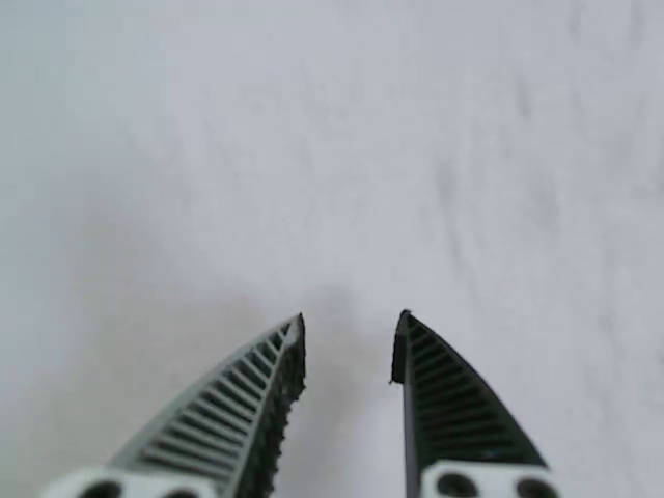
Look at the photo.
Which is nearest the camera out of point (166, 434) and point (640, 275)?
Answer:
point (166, 434)
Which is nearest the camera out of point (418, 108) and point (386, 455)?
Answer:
point (386, 455)
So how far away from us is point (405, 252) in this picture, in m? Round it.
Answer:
around 0.15 meters
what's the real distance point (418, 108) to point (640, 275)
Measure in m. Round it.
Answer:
around 0.08 meters
